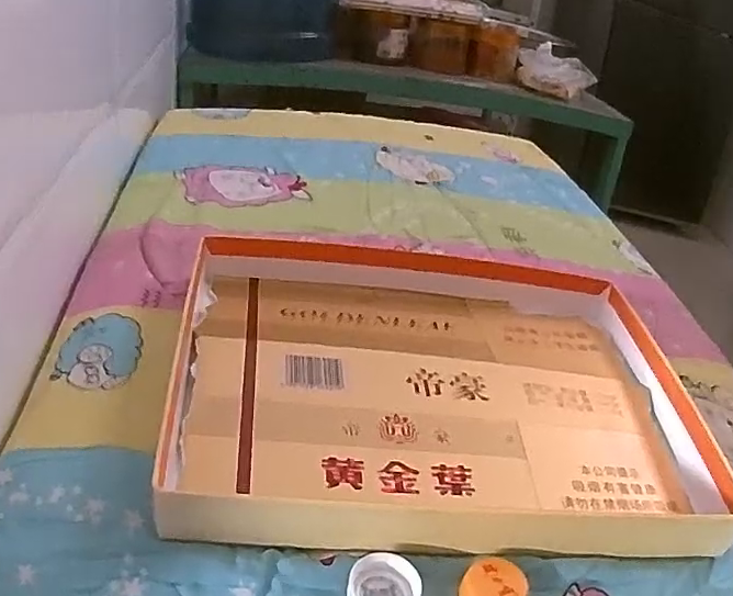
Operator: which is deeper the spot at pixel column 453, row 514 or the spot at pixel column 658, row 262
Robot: The spot at pixel column 658, row 262.
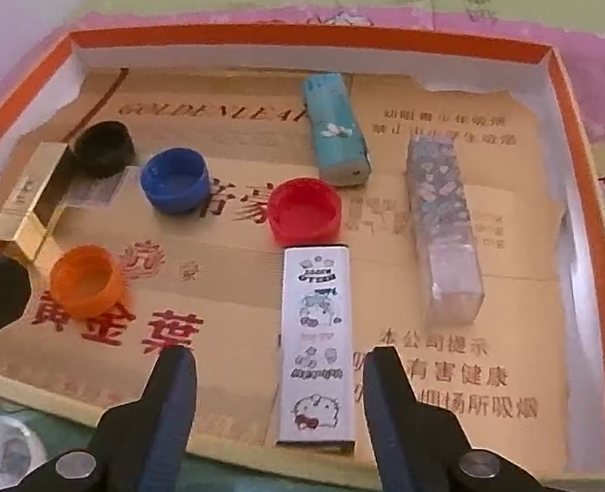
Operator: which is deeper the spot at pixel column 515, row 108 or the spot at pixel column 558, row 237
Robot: The spot at pixel column 515, row 108.
